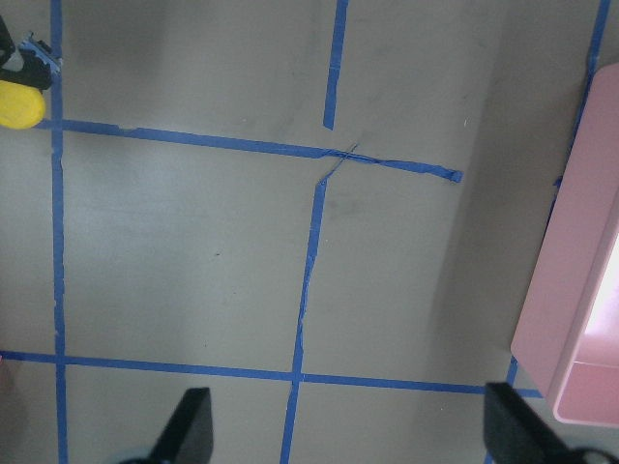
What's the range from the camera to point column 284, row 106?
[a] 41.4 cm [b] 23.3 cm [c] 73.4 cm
a

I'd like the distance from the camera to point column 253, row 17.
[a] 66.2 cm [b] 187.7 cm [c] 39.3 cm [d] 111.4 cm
c

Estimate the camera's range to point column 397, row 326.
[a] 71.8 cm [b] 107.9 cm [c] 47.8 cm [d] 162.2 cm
c

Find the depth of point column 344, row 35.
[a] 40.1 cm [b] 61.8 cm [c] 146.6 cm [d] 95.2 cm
a

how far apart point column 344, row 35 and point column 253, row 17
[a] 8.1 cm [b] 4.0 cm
a

